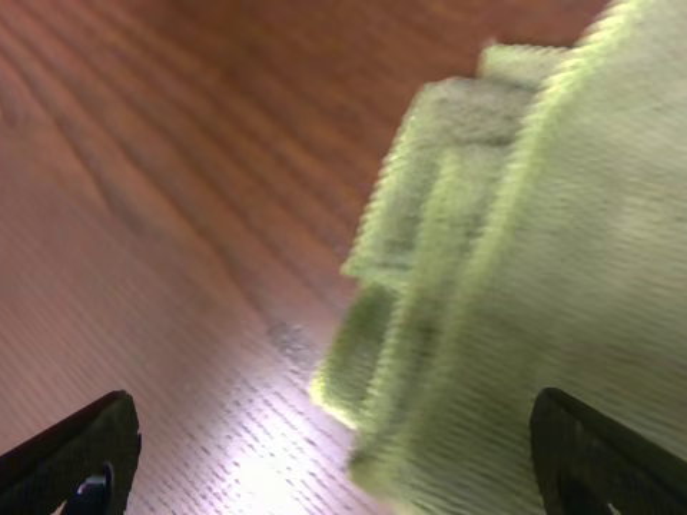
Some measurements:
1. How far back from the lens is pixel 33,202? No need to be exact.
Close to 0.20 metres.
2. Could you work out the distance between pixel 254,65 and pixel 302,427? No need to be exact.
I get 0.13 metres.
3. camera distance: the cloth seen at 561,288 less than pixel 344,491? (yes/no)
yes
